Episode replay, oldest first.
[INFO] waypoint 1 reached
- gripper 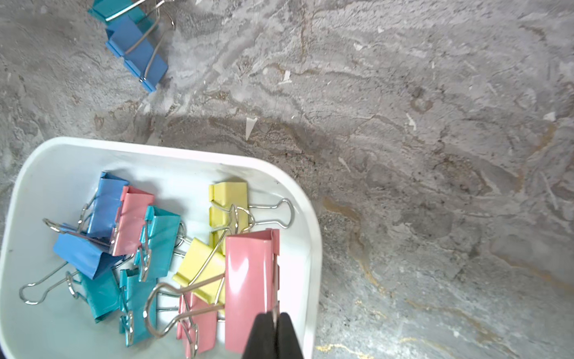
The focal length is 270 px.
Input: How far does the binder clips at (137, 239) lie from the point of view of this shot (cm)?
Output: Approximately 23.1 cm
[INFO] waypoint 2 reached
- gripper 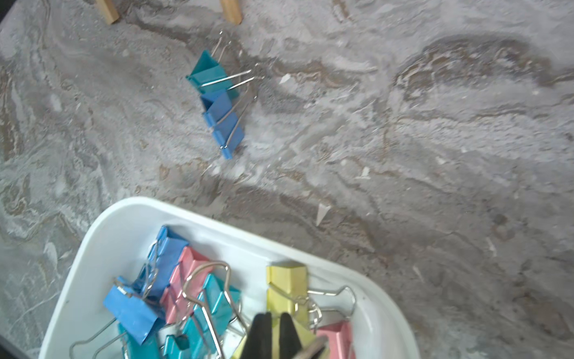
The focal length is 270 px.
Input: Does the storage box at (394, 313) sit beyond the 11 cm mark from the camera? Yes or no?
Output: Yes
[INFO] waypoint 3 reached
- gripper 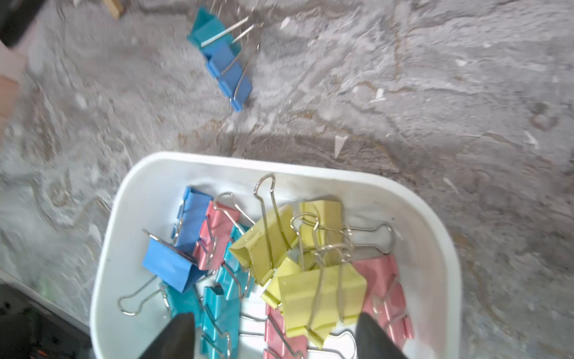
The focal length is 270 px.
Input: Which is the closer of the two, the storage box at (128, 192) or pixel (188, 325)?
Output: Pixel (188, 325)
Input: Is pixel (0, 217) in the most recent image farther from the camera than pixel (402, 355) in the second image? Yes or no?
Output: Yes
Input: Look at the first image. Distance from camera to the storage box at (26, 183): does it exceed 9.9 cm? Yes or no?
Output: Yes
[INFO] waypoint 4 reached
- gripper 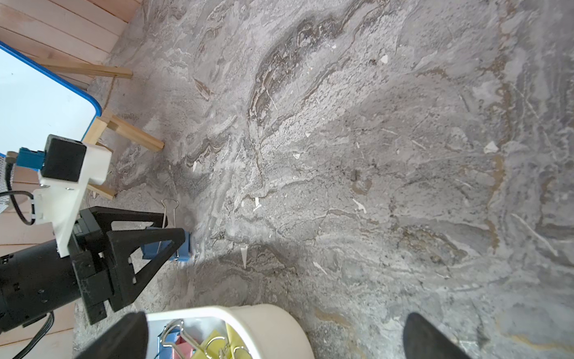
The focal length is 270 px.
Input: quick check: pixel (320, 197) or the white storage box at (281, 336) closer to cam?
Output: The white storage box at (281, 336)
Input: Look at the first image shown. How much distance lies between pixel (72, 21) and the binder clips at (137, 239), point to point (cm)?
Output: Approximately 25.4 cm
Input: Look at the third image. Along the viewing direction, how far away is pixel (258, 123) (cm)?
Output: Approximately 26.6 cm
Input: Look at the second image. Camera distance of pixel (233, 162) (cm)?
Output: Approximately 26.9 cm
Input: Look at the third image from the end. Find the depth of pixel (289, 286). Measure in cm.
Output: Approximately 21.0 cm
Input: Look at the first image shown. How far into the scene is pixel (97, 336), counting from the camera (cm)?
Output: Approximately 22.6 cm
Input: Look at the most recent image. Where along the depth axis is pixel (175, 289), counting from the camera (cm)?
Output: Approximately 33.7 cm
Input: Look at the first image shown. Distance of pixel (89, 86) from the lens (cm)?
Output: Approximately 28.2 cm
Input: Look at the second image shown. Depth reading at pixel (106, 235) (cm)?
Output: Approximately 21.3 cm
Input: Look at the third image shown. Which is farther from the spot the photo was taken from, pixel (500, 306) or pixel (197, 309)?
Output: Pixel (197, 309)
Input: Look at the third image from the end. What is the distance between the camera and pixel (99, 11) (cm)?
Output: Approximately 36.4 cm
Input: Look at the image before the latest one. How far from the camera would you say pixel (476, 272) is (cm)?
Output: Approximately 18.7 cm
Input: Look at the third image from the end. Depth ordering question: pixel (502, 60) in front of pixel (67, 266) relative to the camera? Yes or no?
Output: Yes
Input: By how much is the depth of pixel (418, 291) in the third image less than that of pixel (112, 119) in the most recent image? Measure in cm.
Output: 15.9 cm
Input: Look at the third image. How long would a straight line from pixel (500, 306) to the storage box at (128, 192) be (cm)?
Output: Approximately 27.9 cm
